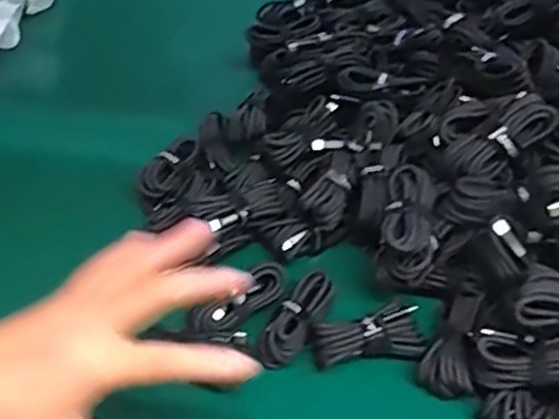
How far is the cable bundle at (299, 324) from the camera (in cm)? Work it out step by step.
Endpoints: (323, 272), (265, 367)
Physical span ≈ 8.0 cm
Span in pixels = √((323 - 265)² + (367 - 272)²) = 111 px
Focal length ≈ 660 px
Depth = focal length · physical span / span in pixels = 660 · 8.0 / 111 = 47.6 cm
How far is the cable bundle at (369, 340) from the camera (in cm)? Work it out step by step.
Endpoints: (310, 344), (423, 333)
Physical span ≈ 7.8 cm
Span in pixels = √((423 - 310)² + (344 - 333)²) = 114 px
Depth = focal length · physical span / span in pixels = 660 · 7.8 / 114 = 45.2 cm
